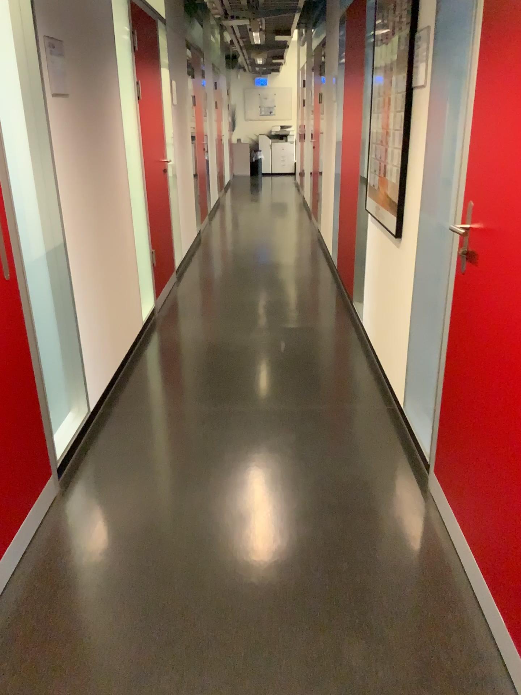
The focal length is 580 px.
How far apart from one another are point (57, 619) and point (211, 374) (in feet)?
5.92

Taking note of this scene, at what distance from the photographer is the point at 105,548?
203 cm

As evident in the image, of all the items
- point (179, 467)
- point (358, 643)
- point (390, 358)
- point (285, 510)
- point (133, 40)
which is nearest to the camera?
point (358, 643)

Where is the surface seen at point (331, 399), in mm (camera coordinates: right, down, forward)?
(383, 316, 3090)

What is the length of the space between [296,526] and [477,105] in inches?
59.4

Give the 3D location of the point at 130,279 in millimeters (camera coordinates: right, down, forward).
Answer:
(-797, -372, 3574)

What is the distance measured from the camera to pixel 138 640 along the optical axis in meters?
1.67

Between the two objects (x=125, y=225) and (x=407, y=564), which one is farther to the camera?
(x=125, y=225)

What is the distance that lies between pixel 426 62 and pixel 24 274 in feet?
5.87

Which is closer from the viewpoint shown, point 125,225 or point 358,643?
point 358,643

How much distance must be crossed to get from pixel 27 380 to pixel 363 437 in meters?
1.50

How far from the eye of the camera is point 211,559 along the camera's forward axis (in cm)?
198

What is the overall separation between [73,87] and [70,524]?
1.87m

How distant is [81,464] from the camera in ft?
8.33

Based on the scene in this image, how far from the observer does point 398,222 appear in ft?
8.93

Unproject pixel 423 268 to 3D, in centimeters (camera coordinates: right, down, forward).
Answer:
(66, -29, 234)

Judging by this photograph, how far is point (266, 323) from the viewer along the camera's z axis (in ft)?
13.9

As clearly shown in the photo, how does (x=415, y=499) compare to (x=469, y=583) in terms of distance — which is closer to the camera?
(x=469, y=583)

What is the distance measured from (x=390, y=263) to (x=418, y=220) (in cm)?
52

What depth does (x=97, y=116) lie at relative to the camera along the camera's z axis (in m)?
2.97

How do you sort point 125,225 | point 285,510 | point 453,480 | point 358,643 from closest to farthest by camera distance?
point 358,643 → point 453,480 → point 285,510 → point 125,225

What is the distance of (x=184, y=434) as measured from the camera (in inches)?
109

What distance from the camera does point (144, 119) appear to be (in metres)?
4.00
